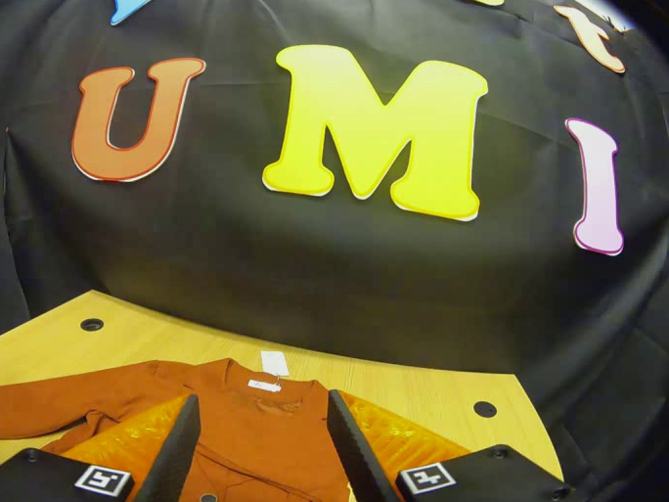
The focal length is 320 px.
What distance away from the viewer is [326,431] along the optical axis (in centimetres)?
38.3

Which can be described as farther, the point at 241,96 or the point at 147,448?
the point at 241,96

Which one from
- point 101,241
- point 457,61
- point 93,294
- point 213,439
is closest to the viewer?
point 213,439

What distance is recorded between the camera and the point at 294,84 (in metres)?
0.445

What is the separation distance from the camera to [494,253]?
1.615ft

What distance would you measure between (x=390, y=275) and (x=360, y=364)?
21.6 cm

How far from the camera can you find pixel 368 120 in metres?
0.451

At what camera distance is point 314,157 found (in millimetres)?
473

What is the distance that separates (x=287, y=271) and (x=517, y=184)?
0.442m

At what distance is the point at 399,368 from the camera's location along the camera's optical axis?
58.5cm

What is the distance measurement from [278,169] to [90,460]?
48.3 cm

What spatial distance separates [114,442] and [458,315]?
0.565m

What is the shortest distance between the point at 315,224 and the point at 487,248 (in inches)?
11.66

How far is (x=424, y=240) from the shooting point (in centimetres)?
49.4

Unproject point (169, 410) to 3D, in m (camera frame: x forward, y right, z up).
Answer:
(0.106, -0.068, -0.080)

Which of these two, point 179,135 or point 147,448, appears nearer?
point 147,448

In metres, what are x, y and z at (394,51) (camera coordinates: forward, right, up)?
(0.424, 0.126, 0.379)

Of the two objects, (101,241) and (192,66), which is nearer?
(192,66)

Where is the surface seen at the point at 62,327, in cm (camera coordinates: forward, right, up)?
(45.8, -56.7, -18.4)

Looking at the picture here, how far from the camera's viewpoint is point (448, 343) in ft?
1.868

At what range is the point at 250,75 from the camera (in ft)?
1.465

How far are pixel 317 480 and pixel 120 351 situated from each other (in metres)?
0.432

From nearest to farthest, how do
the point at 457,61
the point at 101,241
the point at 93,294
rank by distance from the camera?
the point at 457,61 < the point at 101,241 < the point at 93,294
